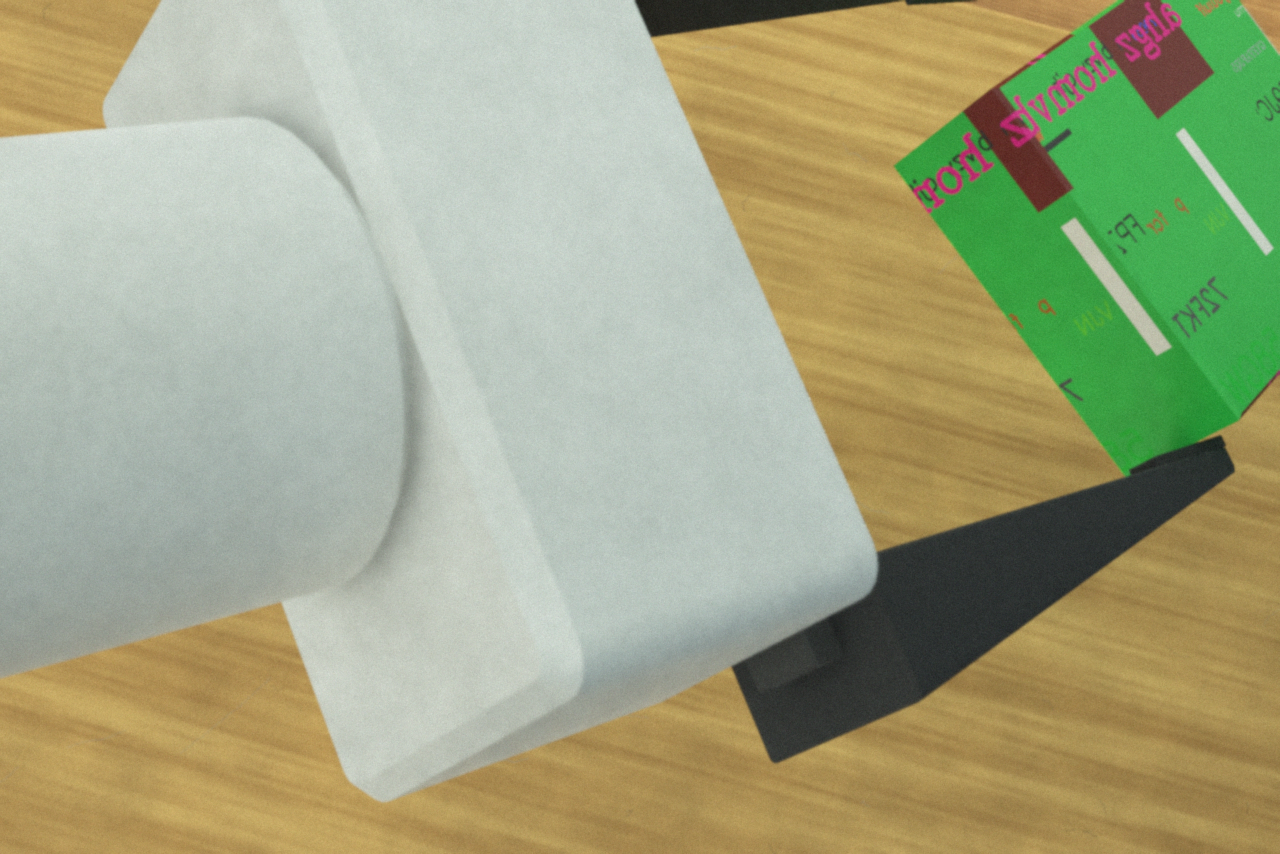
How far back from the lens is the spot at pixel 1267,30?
1397 mm
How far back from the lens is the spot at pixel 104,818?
451 mm
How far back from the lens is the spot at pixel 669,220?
232 mm
